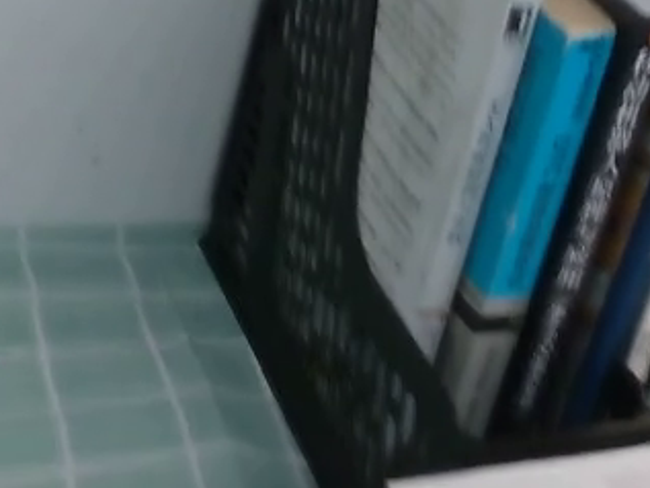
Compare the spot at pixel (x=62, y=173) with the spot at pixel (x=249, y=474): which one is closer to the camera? spot at pixel (x=249, y=474)
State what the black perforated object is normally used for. It is normally used to hold and organize items such as books, magazines or files.
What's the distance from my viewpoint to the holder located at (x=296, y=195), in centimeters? 56.0
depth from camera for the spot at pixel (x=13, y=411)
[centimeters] 53.5
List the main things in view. A black perforated holder, several books, a green surface with a grid of white lines, and a pale wall are in view.
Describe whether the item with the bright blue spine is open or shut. It is shut and standing upright at a slight lean.
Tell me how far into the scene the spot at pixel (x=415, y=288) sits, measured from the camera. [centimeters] 45.7
